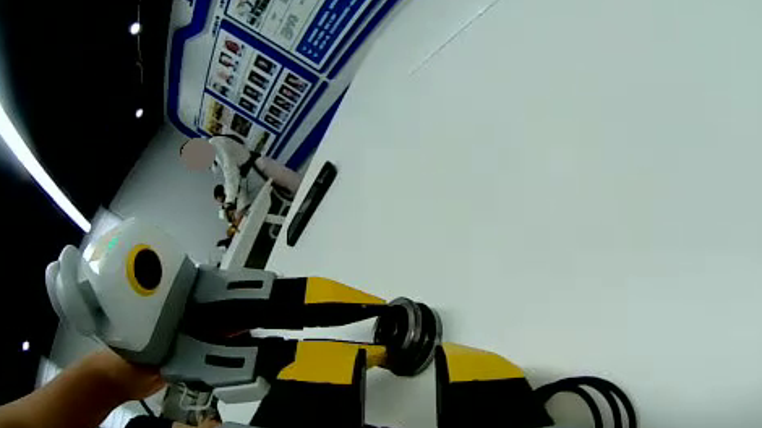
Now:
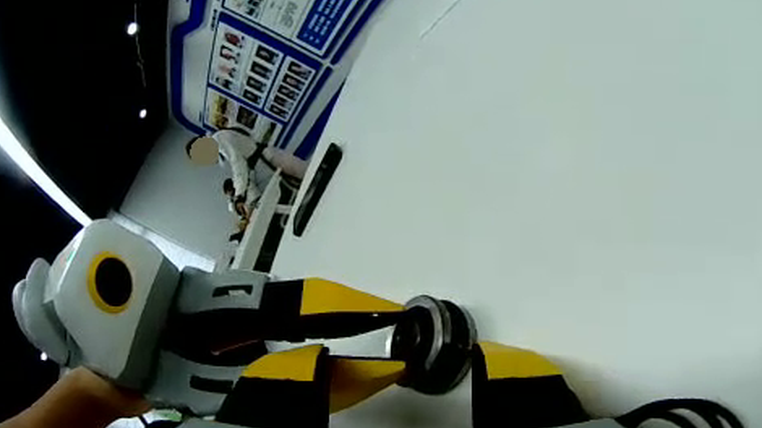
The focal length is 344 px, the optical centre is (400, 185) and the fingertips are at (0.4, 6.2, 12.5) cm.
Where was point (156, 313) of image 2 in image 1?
[177, 300]
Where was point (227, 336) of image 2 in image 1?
[239, 322]
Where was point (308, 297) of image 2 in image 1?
[311, 291]
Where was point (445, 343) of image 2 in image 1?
[416, 335]
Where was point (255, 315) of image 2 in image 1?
[265, 305]
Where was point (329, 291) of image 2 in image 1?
[329, 287]
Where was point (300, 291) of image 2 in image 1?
[304, 286]
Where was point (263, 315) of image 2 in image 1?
[271, 305]
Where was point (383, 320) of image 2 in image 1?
[369, 311]
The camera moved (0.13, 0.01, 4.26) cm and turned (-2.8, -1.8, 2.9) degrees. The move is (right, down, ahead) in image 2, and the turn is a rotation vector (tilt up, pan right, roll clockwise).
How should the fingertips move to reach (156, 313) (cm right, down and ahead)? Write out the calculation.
In image 1: (177, 300)
Lens distortion: too large to triangulate
Estimated depth ≈ 13.3 cm
Right of the camera ≈ -12.4 cm
Down from the camera ≈ 6.5 cm
From the fingertips = (right, down, depth) - fingertips = (-12.4, 6.5, 13.3) - (0.4, 6.2, 12.5) = (-12.8, 0.3, 0.8) cm
Would the fingertips close on that exact spot? no
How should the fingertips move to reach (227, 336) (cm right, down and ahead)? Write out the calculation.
In image 1: (239, 322)
Lens distortion: too large to triangulate
Estimated depth ≈ 15.9 cm
Right of the camera ≈ -9.5 cm
Down from the camera ≈ 8.3 cm
From the fingertips = (right, down, depth) - fingertips = (-9.5, 8.3, 15.9) - (0.4, 6.2, 12.5) = (-9.9, 2.1, 3.4) cm
Would the fingertips close on that exact spot? no
